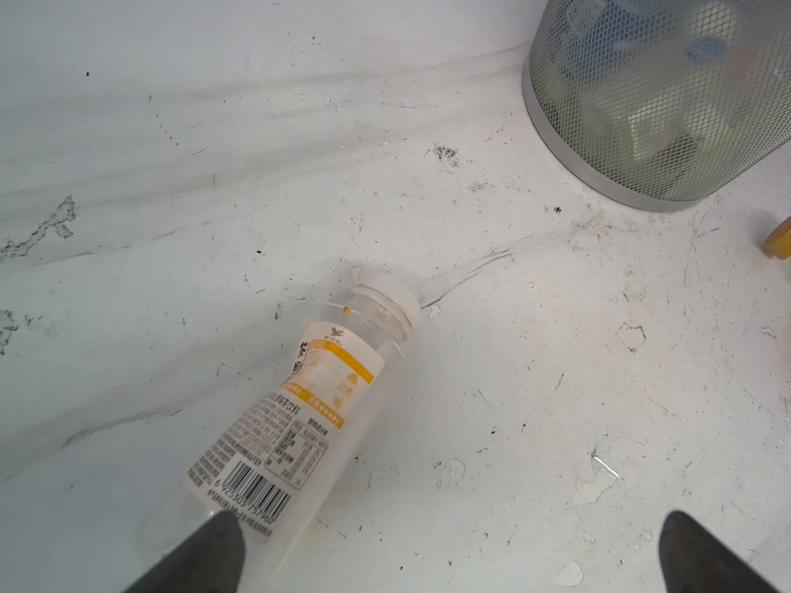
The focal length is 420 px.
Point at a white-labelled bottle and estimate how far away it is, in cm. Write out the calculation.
Pixel: (267, 474)
Opposite edges: (253, 405), (340, 475)
Size in pixels = sqrt((340 - 253)**2 + (475 - 405)**2) = 112 px
Real size ~ 4.7 cm
Distance = focal length * real size / size in pixels = 420 * 4.7 / 112 = 17.6 cm
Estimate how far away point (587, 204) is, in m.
0.347
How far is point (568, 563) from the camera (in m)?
0.236
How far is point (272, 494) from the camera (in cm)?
16.3
